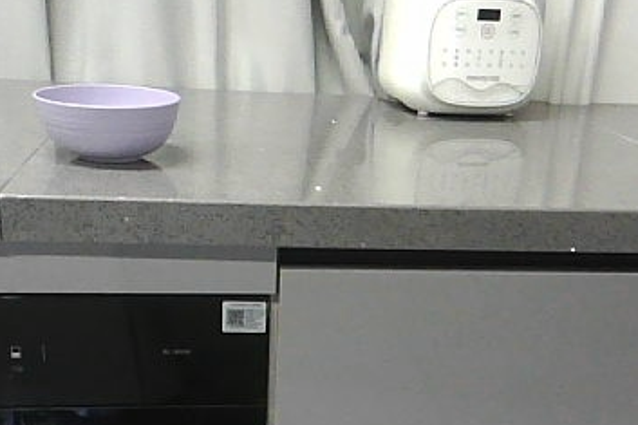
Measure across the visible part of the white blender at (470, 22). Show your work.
Real size: about 19.8 cm
Edges: (384, 22), (541, 22)
Size in pixels = 541 - 384 = 157 px
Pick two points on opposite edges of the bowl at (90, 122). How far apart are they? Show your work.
Real size: about 11.8 cm
Edges: (44, 122), (174, 122)
Size in pixels = 174 - 44 = 130 px
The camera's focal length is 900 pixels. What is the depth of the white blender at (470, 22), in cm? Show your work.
Distance = focal length * real size / size in pixels = 900 * 19.8 / 157 = 113.5 cm
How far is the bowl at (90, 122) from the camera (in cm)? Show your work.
Distance = focal length * real size / size in pixels = 900 * 11.8 / 130 = 81.7 cm
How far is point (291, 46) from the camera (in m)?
1.278
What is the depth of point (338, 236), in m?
0.770
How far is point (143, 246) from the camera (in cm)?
76.4
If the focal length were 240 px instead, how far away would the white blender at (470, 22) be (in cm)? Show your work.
Distance = focal length * real size / size in pixels = 240 * 19.8 / 157 = 30.3 cm
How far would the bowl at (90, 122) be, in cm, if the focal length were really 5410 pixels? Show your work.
Distance = focal length * real size / size in pixels = 5410 * 11.8 / 130 = 491.1 cm
